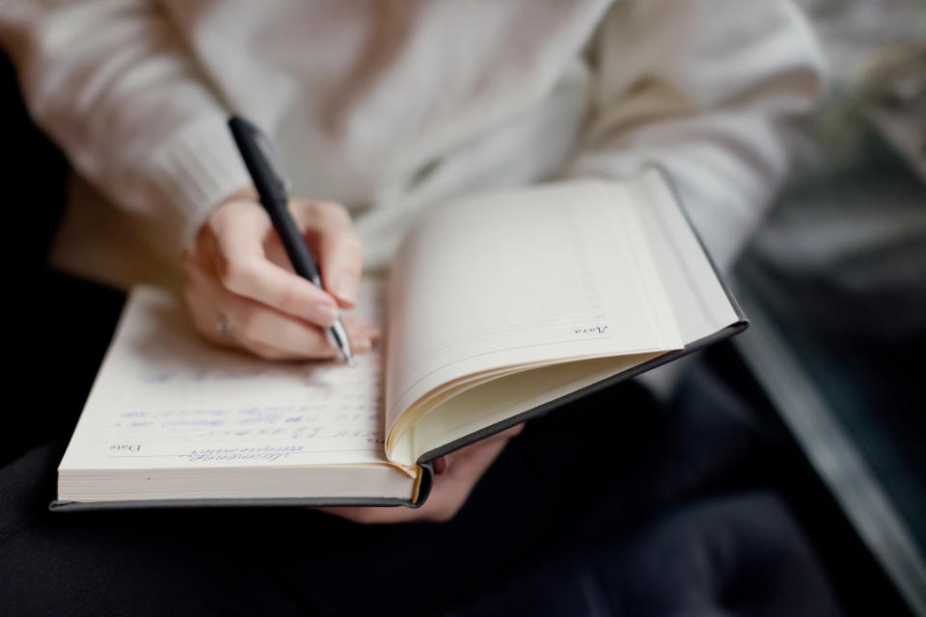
Seen from the camera, the notebook page near <222, 400> lies at a depth of 408 mm.
Looking through the camera, the black pen is about 427 mm away.
The pen clip lies at roughly 445 mm from the camera.
The actual distance between the black pen near <279, 210> and the notebook page near <222, 400> is close to 87 mm.
The estimated distance from the open notebook near <433, 367> to the pen clip near <268, 154> is 143 mm.
From the lens, the open notebook is about 372 mm away.
Weighing the surface at <164, 67> against the surface at <449, 492> for camera distance, the nearer is the surface at <449, 492>.
